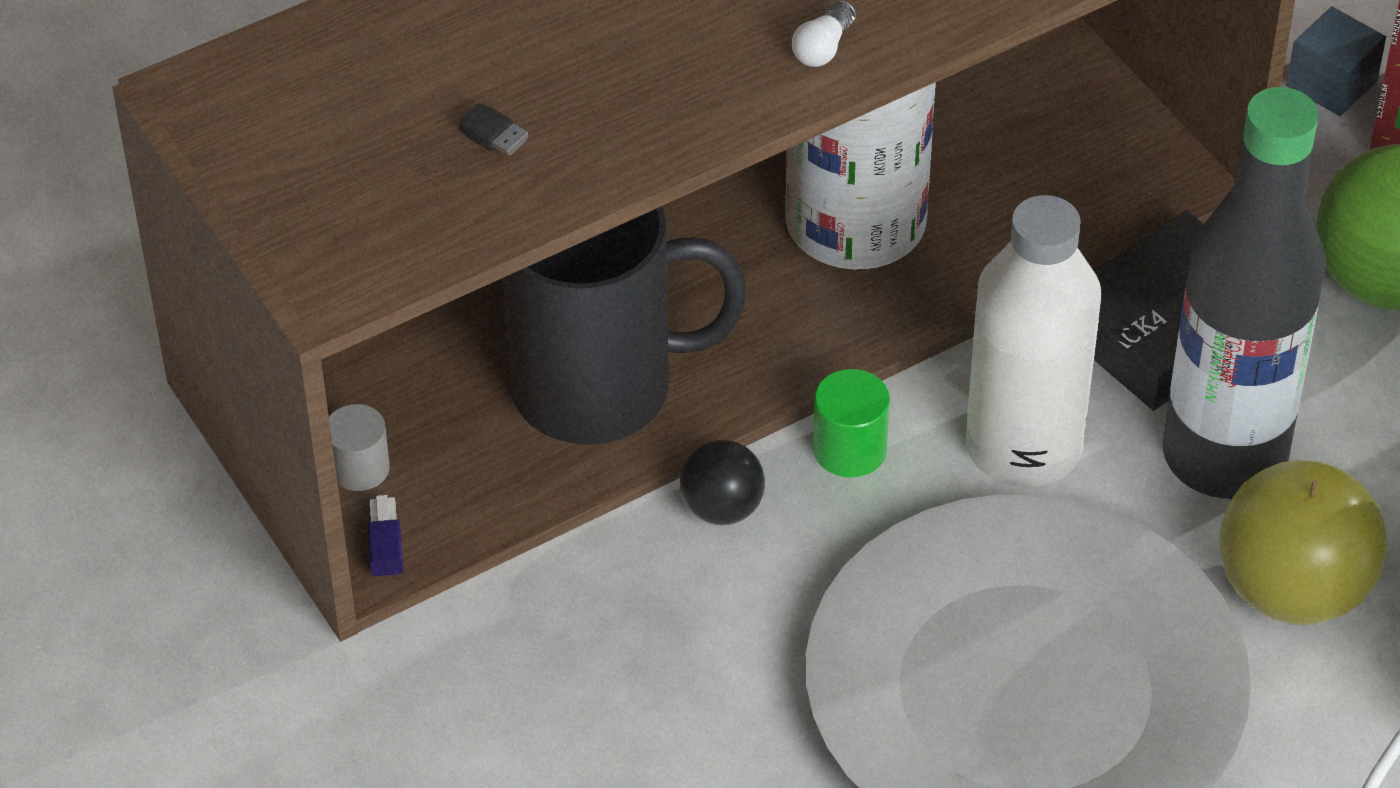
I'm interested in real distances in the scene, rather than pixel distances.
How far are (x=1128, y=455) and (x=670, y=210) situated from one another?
0.265m

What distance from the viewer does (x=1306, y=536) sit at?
1624 millimetres

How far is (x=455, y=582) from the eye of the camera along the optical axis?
168.8 centimetres

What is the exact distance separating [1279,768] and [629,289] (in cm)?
36.1

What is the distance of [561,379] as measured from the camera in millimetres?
1696

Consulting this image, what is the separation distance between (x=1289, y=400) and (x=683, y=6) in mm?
331

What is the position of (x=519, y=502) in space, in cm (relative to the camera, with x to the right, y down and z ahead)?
(-8.4, 5.1, 170.9)

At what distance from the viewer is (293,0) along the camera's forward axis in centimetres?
193.4

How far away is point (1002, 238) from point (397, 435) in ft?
1.045

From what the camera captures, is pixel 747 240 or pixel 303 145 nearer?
pixel 303 145

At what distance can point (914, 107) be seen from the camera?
1717 millimetres

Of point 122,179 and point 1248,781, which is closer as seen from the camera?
point 1248,781

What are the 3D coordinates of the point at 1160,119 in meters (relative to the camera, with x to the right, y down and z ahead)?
(0.235, -0.140, 1.863)

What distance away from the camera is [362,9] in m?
1.641

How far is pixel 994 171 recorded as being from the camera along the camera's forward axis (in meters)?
1.841

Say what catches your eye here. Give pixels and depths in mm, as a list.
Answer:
- bottle [1033,349]: 1647 mm
- ball [722,482]: 1682 mm

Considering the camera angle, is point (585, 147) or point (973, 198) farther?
point (973, 198)

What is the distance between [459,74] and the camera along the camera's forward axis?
161.4cm
